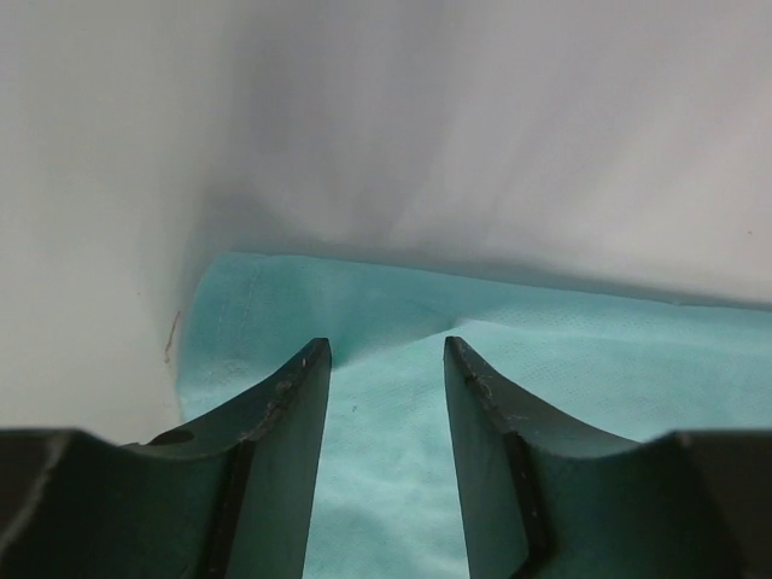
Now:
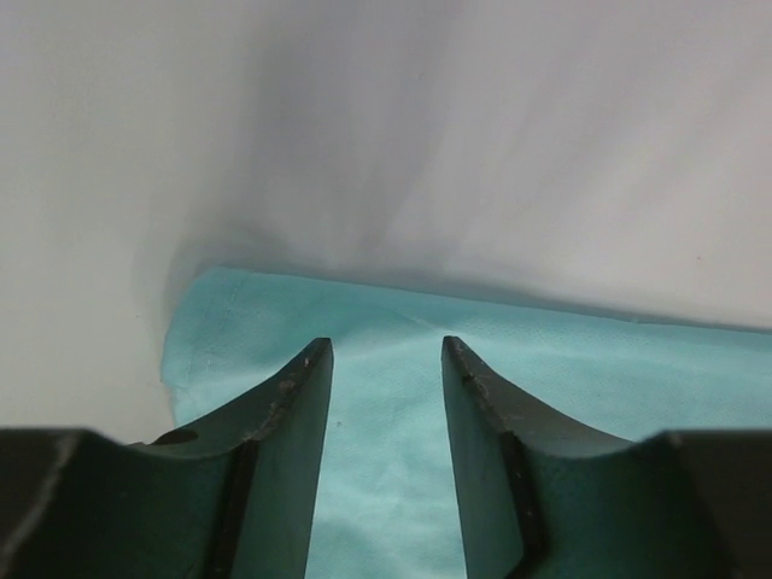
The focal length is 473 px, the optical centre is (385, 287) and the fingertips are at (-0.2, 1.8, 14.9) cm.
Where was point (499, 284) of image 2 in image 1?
[532, 265]
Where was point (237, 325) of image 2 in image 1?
[250, 309]
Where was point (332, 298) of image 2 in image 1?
[351, 280]
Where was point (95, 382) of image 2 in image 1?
[99, 377]
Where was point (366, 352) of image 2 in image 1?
[385, 335]
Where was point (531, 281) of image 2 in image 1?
[567, 262]
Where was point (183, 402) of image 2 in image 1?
[194, 394]
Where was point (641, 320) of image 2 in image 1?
[683, 302]
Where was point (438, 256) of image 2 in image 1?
[465, 234]
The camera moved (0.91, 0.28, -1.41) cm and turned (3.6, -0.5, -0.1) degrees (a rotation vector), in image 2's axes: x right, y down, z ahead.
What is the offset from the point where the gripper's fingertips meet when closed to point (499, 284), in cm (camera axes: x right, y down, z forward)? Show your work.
Same point in image 1: (532, 265)
Lens distortion: small
Without the rotation = (532, 265) rotated by (-3.6, 0.5, 0.1) degrees = (536, 295)
Disparity in x = 536 − 499 = 37 px
Pixels from centre = 536 − 385 = 151 px
Depth = (focal length × move right − pixels from centre × move ahead) ÷ disparity = (473 × 0.91 − 151 × (-1.41)) ÷ 37 = (430.43 − (-212.91)) ÷ 37 = 643.34 ÷ 37 = 17.4 cm
Right of the camera = (x − centre x) × depth ÷ focal length = (499 − 385) × 17.4 ÷ 473 = 4.2 cm
Down from the camera = (y − centre y) × depth ÷ focal length = (284 − 287) × 17.4 ÷ 473 = -0.1 cm
Offset = (right, down, depth) − fingertips = (4.2, -0.1, 17.4) − (-0.2, 1.8, 14.9) = (4.4, -1.9, 2.5) cm
Between the fingers? no
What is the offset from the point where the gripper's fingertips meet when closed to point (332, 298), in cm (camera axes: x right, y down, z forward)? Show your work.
Same point in image 1: (351, 280)
Lens distortion: small
Without the rotation = (351, 280) rotated by (-3.6, 0.5, 0.1) degrees = (355, 310)
Disparity in x = 355 − 332 = 23 px
Pixels from centre = 355 − 385 = -30 px
Depth = (focal length × move right − pixels from centre × move ahead) ÷ disparity = (473 × 0.91 − (-30) × (-1.41)) ÷ 23 = (430.43 − 42.3) ÷ 23 = 388.13 ÷ 23 = 16.9 cm
Right of the camera = (x − centre x) × depth ÷ focal length = (332 − 385) × 16.9 ÷ 473 = -1.9 cm
Down from the camera = (y − centre y) × depth ÷ focal length = (298 − 287) × 16.9 ÷ 473 = 0.4 cm
Offset = (right, down, depth) − fingertips = (-1.9, 0.4, 16.9) − (-0.2, 1.8, 14.9) = (-1.7, -1.4, 2.0) cm
Between the fingers? no
